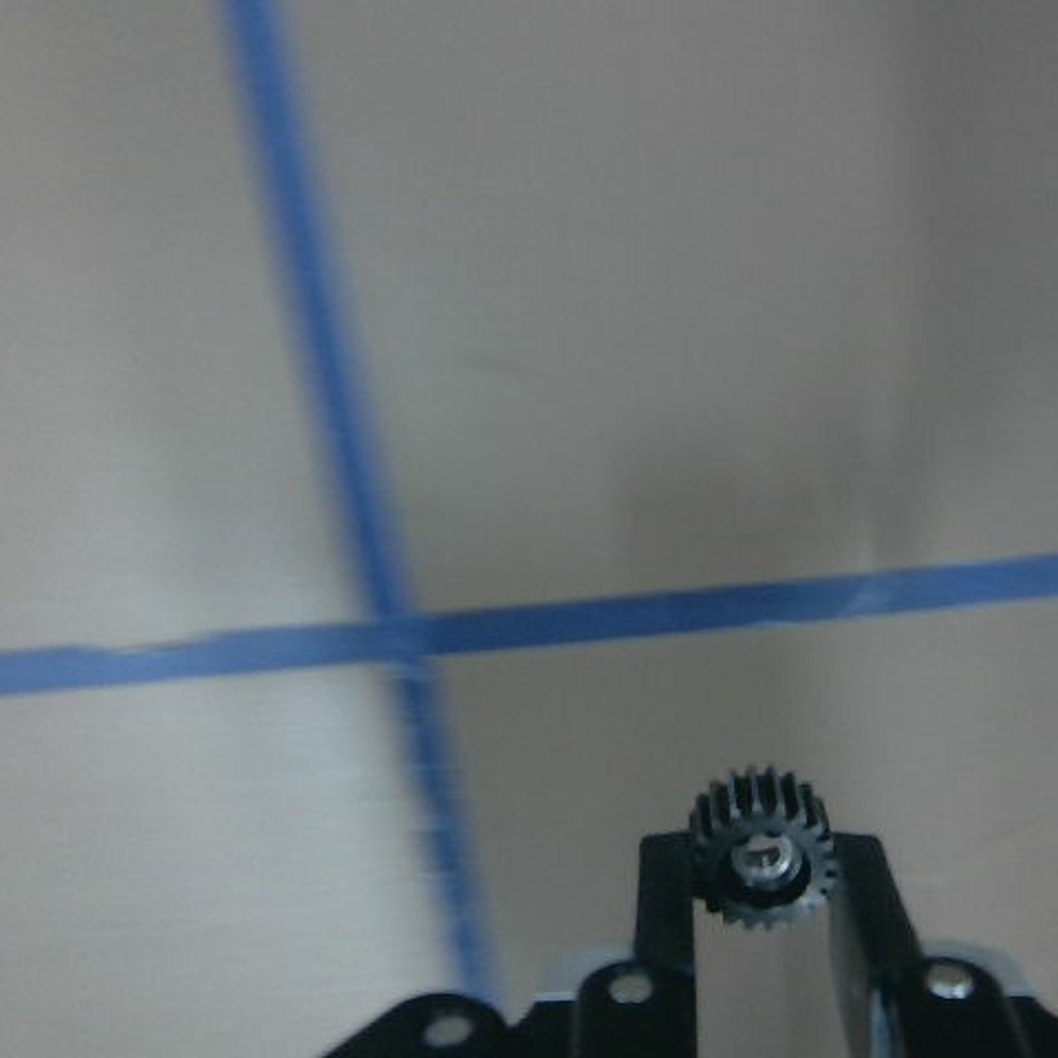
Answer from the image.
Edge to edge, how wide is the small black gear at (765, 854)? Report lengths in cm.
2.1
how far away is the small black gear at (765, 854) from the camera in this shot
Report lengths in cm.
15.3
